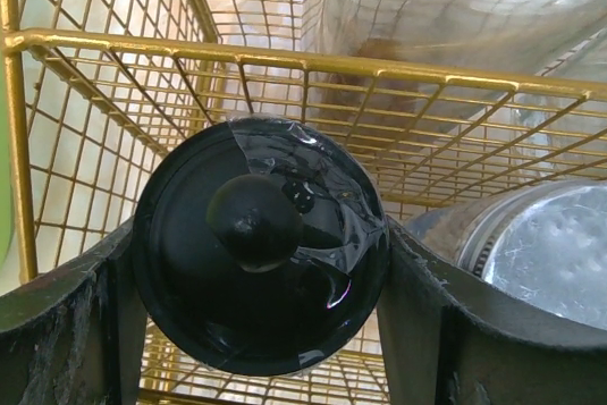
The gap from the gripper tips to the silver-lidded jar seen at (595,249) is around 3.3 inches.
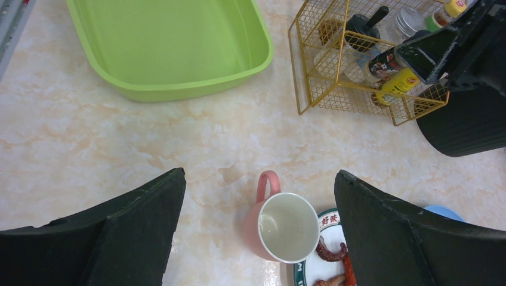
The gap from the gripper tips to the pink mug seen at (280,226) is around 10.1 inches.
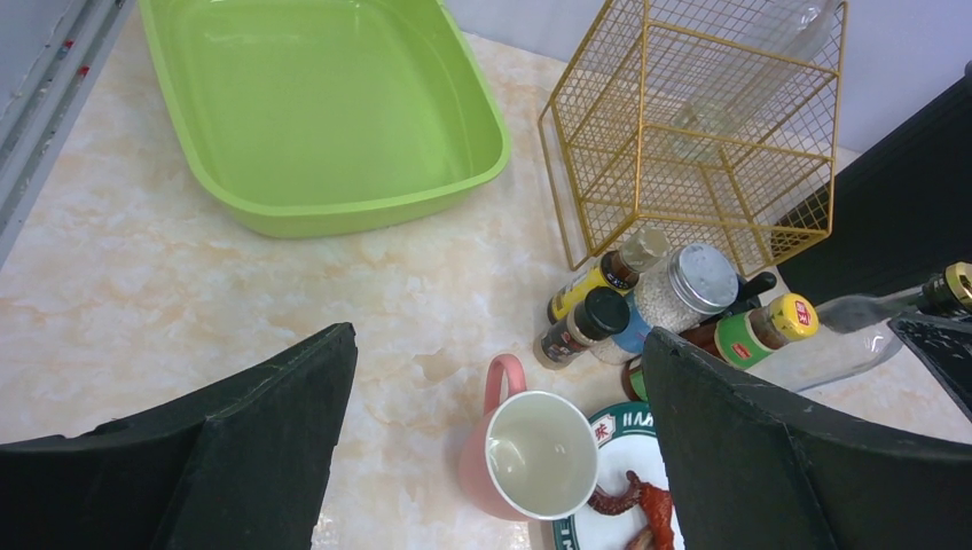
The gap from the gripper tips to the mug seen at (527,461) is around 11.1 inches.
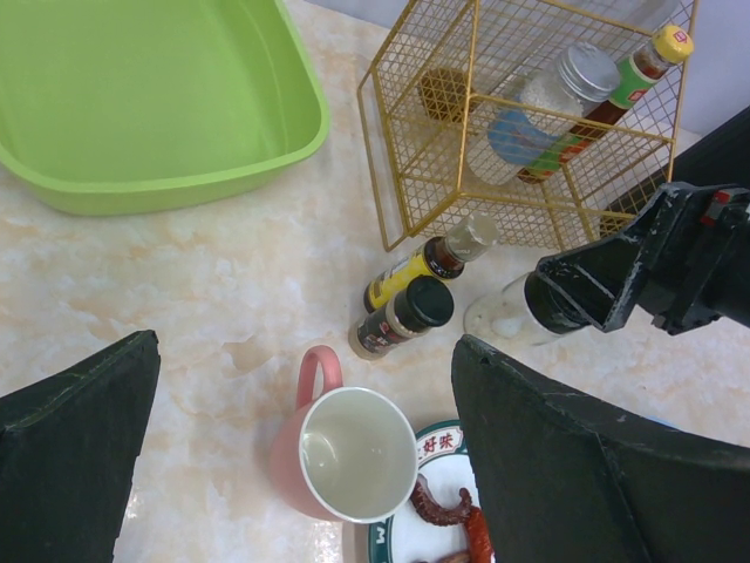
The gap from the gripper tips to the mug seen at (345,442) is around 10.2 inches.
